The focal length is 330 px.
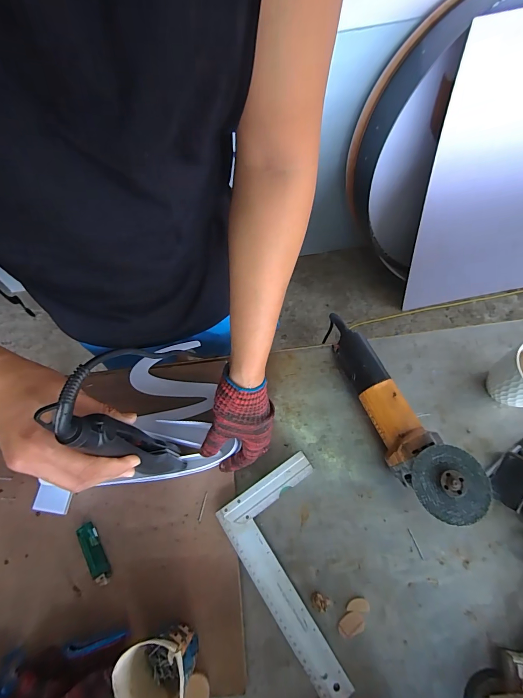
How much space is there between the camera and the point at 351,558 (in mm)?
459

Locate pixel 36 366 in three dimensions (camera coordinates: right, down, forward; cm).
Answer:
(-21.0, 1.6, 30.7)

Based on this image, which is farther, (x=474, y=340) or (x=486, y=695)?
(x=474, y=340)

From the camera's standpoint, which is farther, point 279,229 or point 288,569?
point 288,569

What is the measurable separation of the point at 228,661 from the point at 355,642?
15.9 cm

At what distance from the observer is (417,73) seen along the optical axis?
2.756ft

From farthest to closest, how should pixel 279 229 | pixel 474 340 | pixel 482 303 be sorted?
pixel 482 303 > pixel 474 340 > pixel 279 229

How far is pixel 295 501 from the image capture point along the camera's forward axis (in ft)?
1.596

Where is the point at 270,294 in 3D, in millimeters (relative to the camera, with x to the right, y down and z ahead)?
(10, -63, 381)

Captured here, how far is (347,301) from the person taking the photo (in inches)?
55.01

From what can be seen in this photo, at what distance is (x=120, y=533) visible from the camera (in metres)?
0.469

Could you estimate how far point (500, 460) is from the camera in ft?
1.564

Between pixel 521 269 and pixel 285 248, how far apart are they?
138.6 centimetres

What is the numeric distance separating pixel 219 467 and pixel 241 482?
0.045 metres

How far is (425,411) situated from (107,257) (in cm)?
48.7

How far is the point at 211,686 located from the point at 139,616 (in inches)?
4.58

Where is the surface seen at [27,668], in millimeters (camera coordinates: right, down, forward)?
(-281, 382, 401)

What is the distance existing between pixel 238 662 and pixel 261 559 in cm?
11.1

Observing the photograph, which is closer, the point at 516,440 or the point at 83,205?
the point at 83,205

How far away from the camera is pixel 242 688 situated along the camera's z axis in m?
0.400

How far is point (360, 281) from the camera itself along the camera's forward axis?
1481mm

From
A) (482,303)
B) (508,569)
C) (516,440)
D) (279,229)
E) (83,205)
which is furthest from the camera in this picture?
(482,303)

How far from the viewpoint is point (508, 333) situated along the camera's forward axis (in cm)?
54.8
